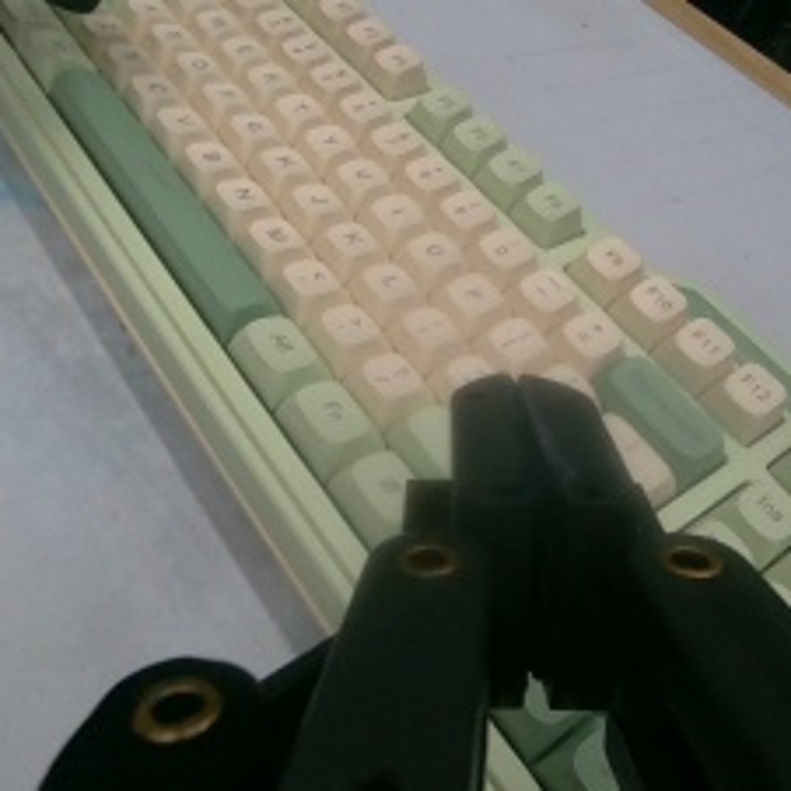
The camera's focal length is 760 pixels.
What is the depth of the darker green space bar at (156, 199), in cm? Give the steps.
Physical size ≈ 1.6 cm
Endpoints: (134, 216), (180, 183)
Size in the image = √((180 − 134)² + (216 − 183)²) = 57 px
Distance from the camera = focal length × physical size / size in the image = 760 × 1.6 / 57 = 21.3 cm
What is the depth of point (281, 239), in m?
0.209
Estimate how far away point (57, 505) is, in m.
0.176
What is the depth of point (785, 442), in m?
0.207
